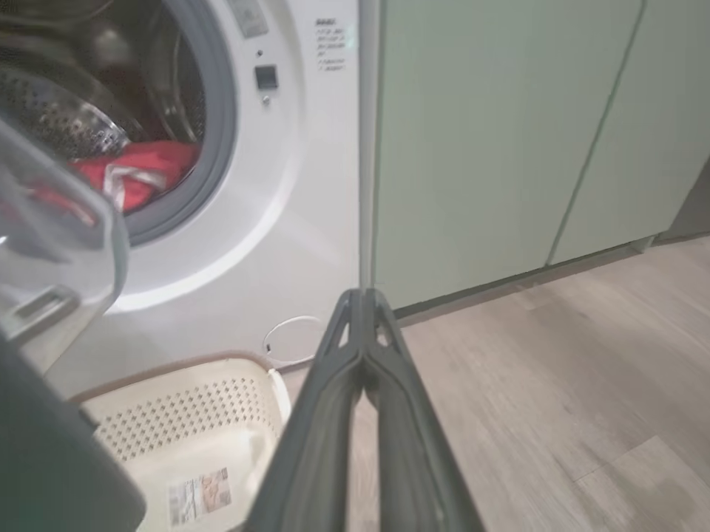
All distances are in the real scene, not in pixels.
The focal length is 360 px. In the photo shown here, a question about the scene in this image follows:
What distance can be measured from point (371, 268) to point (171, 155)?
337 mm

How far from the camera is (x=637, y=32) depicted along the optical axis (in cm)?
53.1

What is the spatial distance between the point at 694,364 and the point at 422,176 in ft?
2.331

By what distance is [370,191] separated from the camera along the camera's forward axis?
527 mm

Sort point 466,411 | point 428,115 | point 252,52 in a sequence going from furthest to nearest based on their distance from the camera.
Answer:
point 466,411 → point 428,115 → point 252,52

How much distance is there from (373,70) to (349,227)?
0.669ft

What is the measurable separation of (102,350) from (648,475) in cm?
85.3

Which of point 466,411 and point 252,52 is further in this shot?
point 466,411

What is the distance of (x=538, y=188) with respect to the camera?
653 millimetres

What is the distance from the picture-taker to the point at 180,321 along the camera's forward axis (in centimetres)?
52.9

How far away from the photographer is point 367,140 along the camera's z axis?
0.481 metres

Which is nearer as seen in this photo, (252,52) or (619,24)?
(252,52)

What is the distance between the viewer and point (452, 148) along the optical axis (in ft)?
1.751

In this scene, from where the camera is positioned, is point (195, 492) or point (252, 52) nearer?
point (252, 52)

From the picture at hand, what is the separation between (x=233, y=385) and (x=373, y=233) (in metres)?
0.324

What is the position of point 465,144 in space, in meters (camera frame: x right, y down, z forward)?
(0.165, -0.182, 0.539)

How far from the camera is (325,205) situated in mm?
496

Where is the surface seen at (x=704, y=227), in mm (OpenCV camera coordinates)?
(1052, -117, 1005)

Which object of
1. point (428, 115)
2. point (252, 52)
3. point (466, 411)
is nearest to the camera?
point (252, 52)

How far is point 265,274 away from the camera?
53.0cm

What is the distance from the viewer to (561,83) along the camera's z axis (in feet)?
1.765

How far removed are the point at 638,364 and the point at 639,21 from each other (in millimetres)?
625

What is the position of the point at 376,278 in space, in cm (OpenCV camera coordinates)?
(3.8, 2.1, 63.5)
